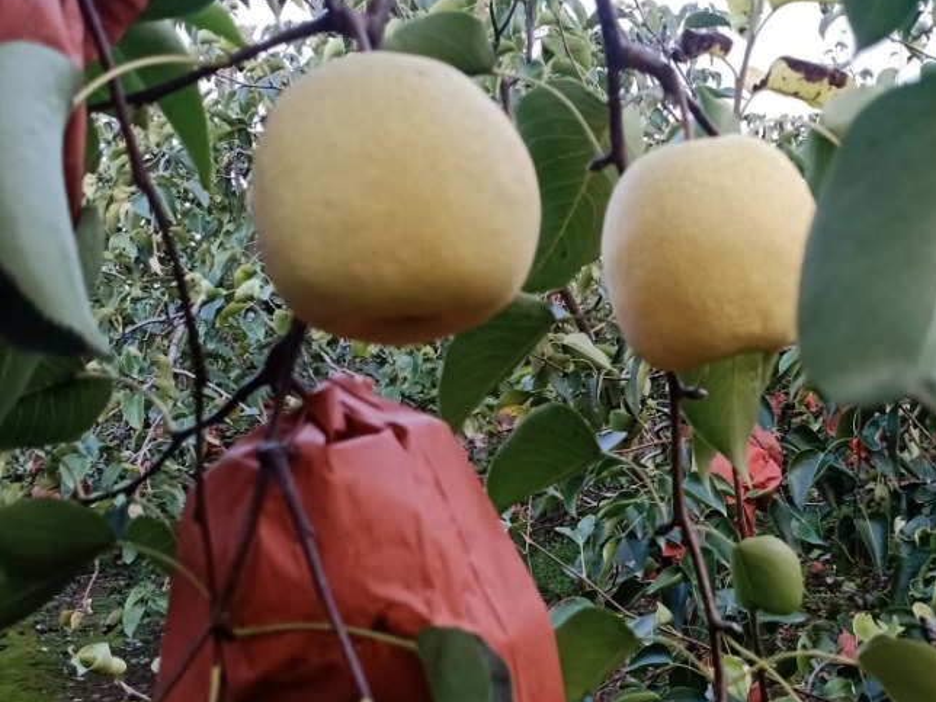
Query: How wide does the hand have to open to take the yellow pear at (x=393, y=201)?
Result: 8.7 centimeters
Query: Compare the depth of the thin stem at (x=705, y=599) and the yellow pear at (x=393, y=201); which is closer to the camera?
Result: the yellow pear
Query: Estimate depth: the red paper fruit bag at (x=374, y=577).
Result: 58.0 centimeters
